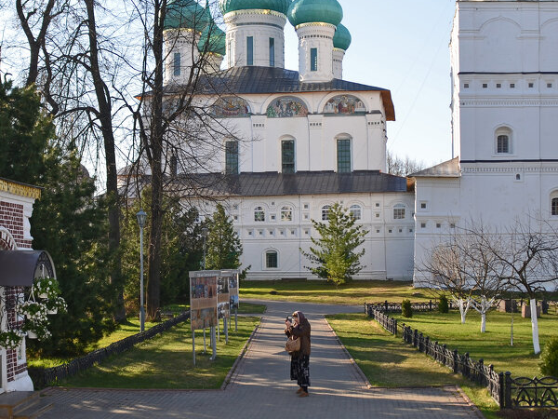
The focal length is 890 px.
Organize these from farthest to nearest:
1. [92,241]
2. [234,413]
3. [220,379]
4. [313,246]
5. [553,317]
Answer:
[313,246]
[553,317]
[92,241]
[220,379]
[234,413]

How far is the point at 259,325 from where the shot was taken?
94.1 ft

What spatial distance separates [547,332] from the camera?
24173 mm

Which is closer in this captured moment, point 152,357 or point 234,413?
point 234,413

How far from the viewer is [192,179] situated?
1087 inches

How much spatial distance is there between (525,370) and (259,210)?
1450 inches

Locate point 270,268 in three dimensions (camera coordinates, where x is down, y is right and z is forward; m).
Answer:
(3.48, -0.52, 53.33)

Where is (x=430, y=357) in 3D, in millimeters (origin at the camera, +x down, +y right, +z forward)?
(3146, 3236, 19285)

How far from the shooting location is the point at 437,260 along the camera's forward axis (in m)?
32.1

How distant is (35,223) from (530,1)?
2982 centimetres

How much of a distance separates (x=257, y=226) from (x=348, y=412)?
130ft

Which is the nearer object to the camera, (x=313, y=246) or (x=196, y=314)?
(x=196, y=314)

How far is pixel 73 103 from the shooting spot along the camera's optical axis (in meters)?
23.8

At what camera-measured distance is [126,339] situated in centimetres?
2068

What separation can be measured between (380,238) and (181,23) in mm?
28071

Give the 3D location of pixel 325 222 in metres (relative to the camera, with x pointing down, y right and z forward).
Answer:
(0.71, 2.72, 51.86)

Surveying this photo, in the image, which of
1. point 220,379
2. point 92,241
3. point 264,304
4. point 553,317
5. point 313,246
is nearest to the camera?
point 220,379

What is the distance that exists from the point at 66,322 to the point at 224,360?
3645mm

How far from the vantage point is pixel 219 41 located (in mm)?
37410

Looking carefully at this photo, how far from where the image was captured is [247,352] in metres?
21.2

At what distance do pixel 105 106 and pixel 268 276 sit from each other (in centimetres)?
3009

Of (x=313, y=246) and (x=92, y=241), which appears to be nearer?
(x=92, y=241)

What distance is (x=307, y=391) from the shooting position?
596 inches
